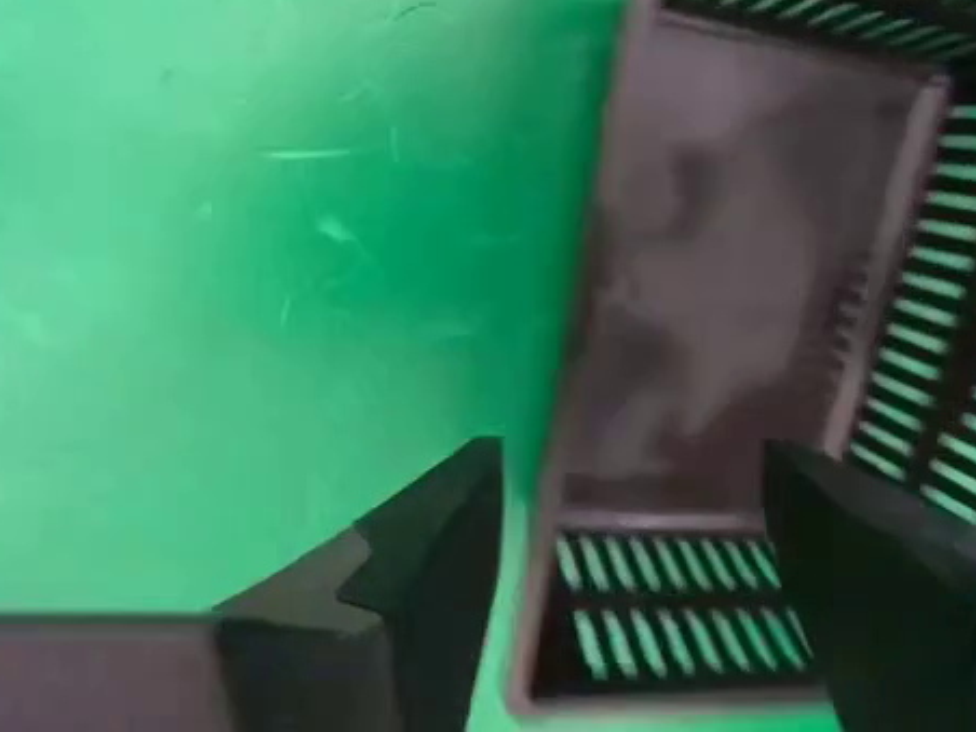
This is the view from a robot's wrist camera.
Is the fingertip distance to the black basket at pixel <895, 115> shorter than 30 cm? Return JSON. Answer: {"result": true}
